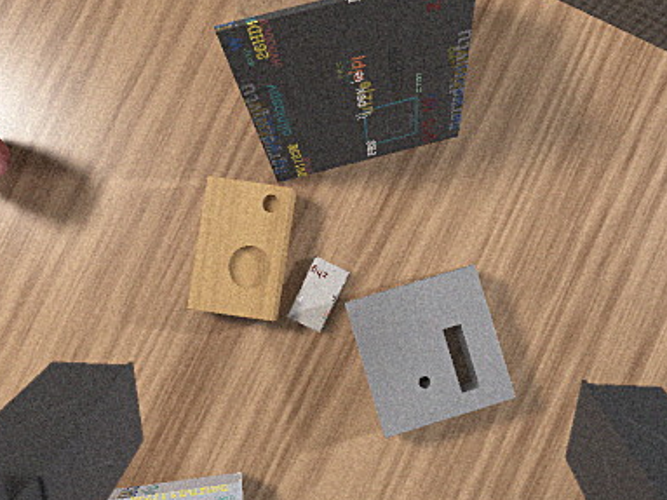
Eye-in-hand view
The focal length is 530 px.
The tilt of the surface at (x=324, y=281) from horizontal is 0 degrees.
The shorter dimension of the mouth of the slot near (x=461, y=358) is 14 millimetres.
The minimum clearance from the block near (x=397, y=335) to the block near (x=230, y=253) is 51 millimetres.
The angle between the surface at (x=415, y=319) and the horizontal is 0 degrees.
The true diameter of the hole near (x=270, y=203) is 13 millimetres.
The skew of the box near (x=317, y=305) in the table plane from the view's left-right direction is 64 degrees.
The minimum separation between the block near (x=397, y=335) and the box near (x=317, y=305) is 7 millimetres.
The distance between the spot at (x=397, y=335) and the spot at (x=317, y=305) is 67 millimetres.
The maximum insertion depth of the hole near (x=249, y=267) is 4 millimetres.
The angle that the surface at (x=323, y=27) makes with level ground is 68 degrees.
